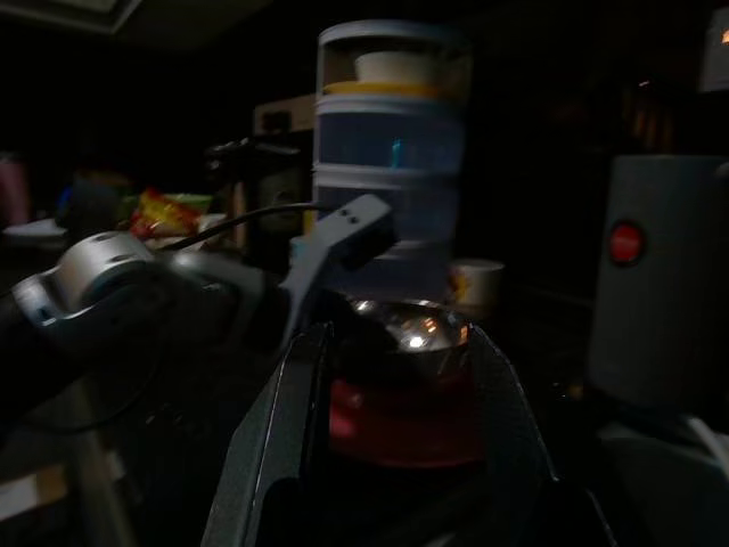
between pixel [132, 260] and pixel [456, 201] which is further from camera The farther one is pixel [456, 201].
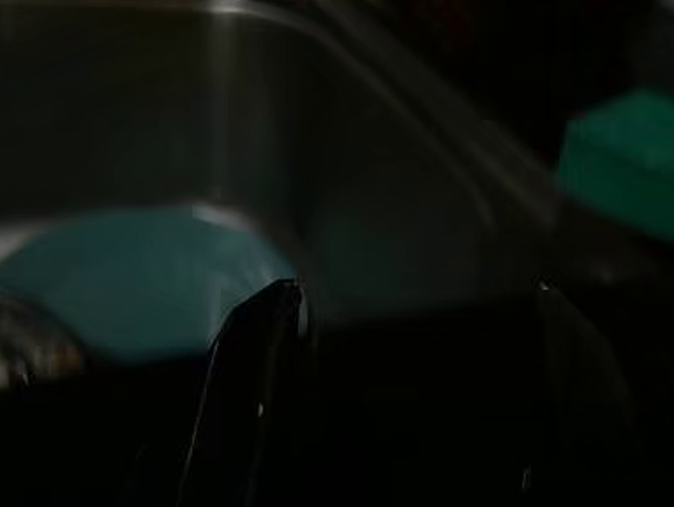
between pixel [449, 128] and pixel [133, 248] which is further from camera The farther one is pixel [133, 248].
